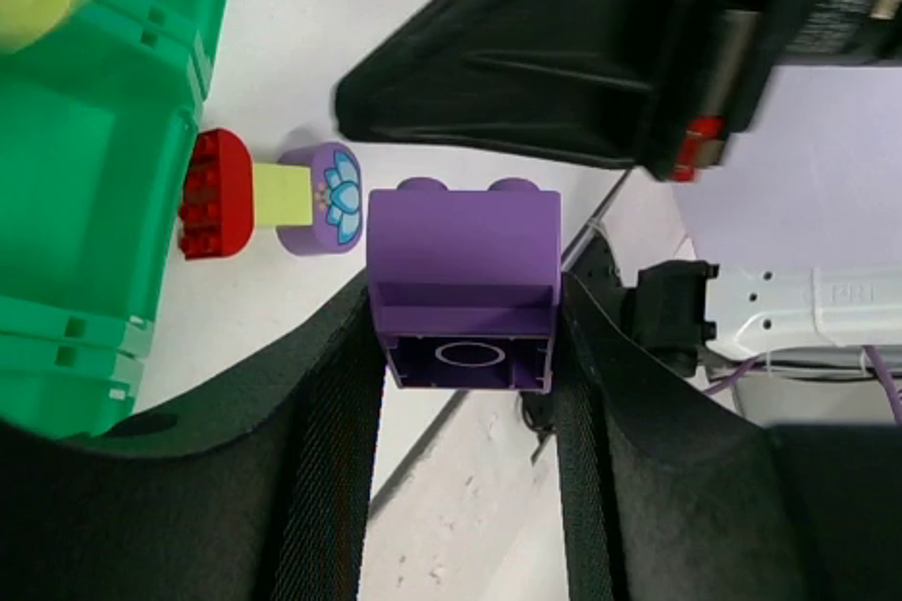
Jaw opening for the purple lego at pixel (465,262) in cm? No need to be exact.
It measures about 3 cm.
